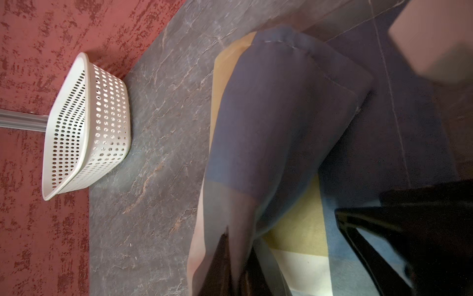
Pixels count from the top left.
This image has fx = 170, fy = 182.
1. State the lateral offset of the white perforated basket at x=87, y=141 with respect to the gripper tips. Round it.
25cm left
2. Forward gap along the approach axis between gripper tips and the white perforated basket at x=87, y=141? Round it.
19cm
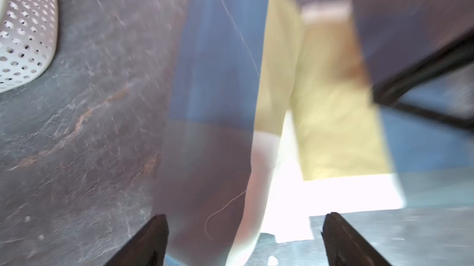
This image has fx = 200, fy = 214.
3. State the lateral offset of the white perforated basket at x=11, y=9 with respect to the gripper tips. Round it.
26cm left
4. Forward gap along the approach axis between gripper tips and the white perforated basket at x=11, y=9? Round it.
18cm
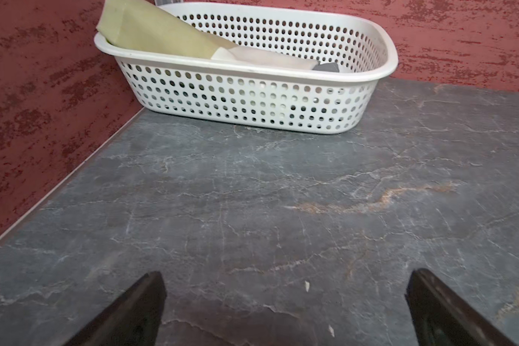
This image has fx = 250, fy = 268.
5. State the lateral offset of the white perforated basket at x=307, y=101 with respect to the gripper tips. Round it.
2cm right
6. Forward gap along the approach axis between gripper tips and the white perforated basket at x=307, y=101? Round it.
20cm
